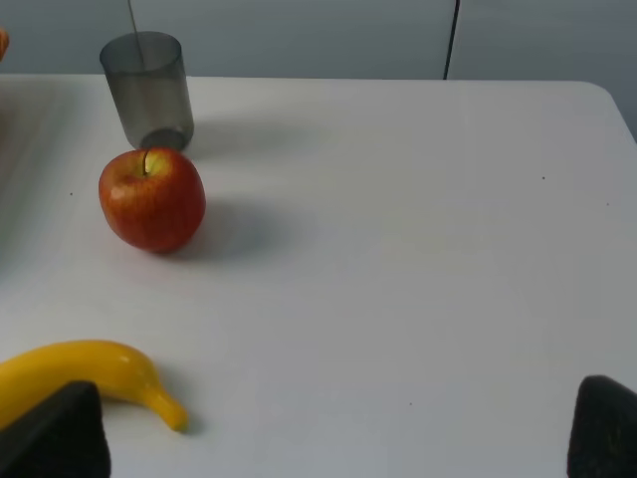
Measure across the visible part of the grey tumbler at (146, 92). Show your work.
Physical size ≈ 6.3 cm
Endpoints: (113, 98), (186, 86)
Size in pixels = sqrt((186 - 113)^2 + (98 - 86)^2) = 74 px
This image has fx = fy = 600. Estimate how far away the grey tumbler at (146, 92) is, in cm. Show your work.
Depth = focal length * physical size / size in pixels = 600 * 6.3 / 74 = 51.1 cm
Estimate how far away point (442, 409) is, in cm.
40.4
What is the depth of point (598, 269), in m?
0.487
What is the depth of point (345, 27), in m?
0.724
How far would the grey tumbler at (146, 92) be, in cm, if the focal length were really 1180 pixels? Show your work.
Depth = focal length * physical size / size in pixels = 1180 * 6.3 / 74 = 100.5 cm
